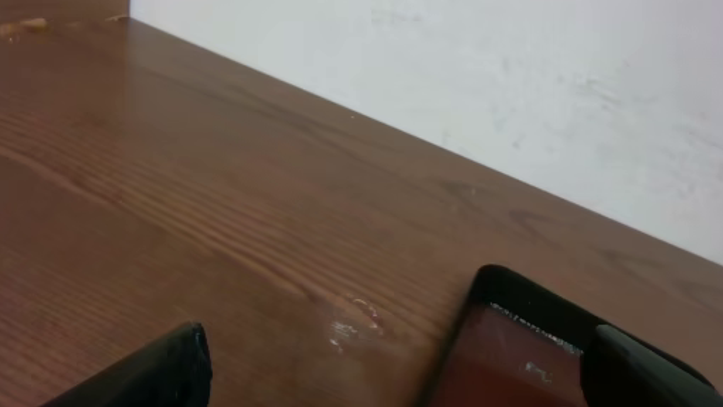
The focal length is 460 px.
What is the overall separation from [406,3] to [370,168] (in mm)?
208

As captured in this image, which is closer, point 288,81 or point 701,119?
point 701,119

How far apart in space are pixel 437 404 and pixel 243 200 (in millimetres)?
230

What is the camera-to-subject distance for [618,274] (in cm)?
48.0

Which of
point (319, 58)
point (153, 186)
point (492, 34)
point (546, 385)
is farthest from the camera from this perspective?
point (319, 58)

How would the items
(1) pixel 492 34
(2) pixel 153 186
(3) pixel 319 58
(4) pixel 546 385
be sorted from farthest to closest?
(3) pixel 319 58 > (1) pixel 492 34 > (2) pixel 153 186 > (4) pixel 546 385

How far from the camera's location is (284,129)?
0.53 m

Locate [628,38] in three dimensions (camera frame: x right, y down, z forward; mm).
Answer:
(299, -184, 485)

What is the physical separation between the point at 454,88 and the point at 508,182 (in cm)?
13.9

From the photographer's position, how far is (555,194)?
593 mm

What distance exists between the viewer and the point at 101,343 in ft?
0.88

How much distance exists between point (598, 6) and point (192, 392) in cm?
55.0

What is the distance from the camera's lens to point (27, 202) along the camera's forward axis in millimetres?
339

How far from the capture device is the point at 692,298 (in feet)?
1.58

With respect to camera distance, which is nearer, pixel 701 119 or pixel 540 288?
pixel 540 288

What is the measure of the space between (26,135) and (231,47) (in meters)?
0.31

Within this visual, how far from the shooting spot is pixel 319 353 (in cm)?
30.2

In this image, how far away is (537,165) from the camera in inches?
22.92

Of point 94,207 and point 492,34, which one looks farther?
point 492,34

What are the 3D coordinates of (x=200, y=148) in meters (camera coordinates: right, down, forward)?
(-0.154, -0.053, 0.454)

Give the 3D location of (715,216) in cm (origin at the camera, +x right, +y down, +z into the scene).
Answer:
(44.5, 1.7, 54.2)

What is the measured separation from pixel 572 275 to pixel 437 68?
0.961ft

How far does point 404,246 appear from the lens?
0.42 m
